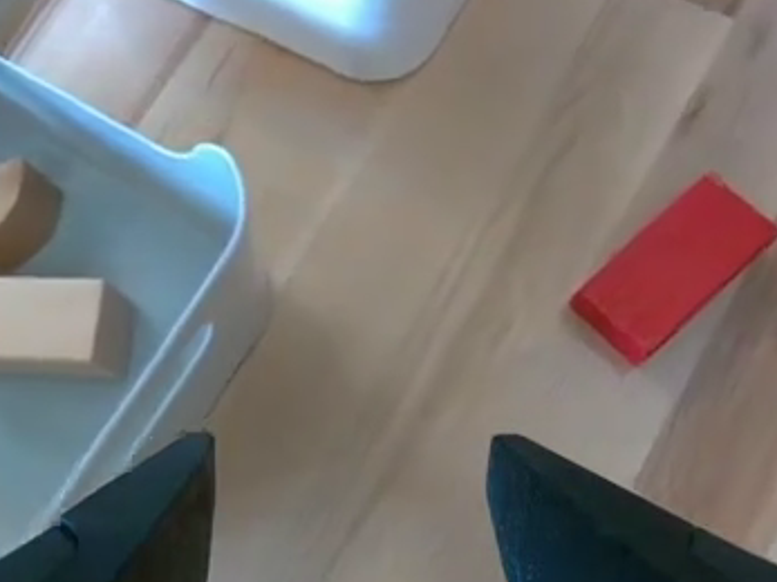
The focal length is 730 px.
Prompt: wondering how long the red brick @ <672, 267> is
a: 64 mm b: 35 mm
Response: a

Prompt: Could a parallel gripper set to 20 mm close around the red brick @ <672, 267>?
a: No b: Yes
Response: a

